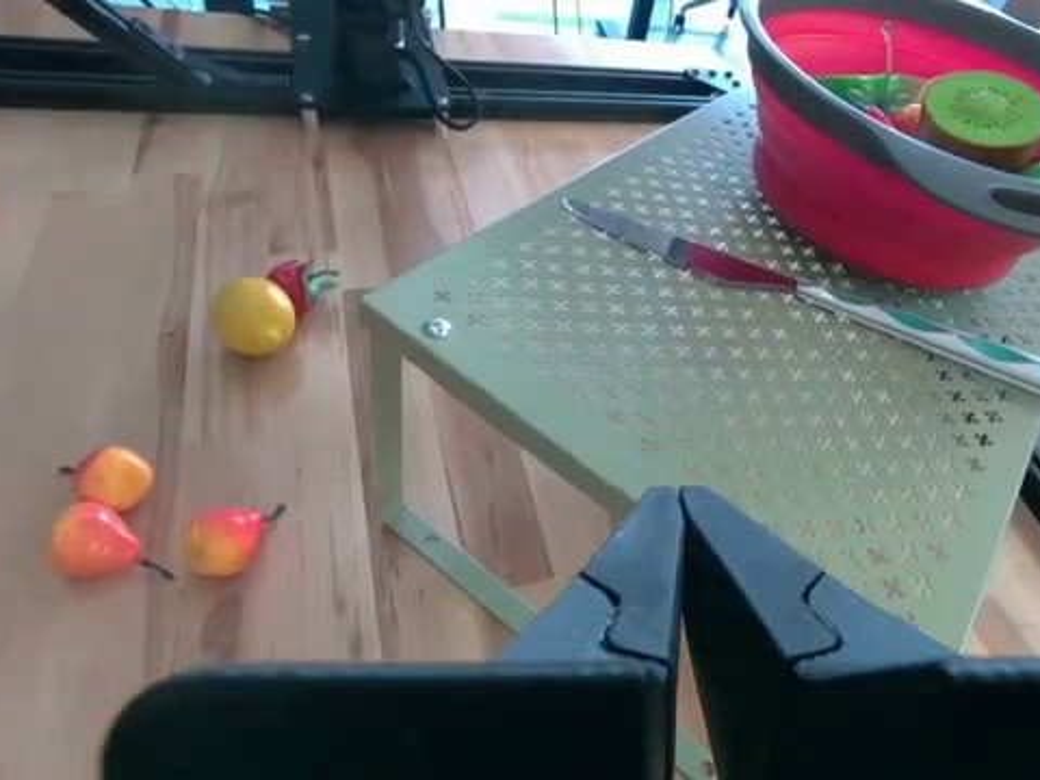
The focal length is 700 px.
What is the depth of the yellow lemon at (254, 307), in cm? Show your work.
Real span ≈ 4.5 cm
Endpoints: (254, 278), (254, 356)
Apparent span = 356 - 278 = 78 px
Depth = focal length × real span / apparent span = 700 × 4.5 / 78 = 40.4 cm
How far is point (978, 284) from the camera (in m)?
0.318
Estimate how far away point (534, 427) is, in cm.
23.2
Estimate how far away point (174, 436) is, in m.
0.368
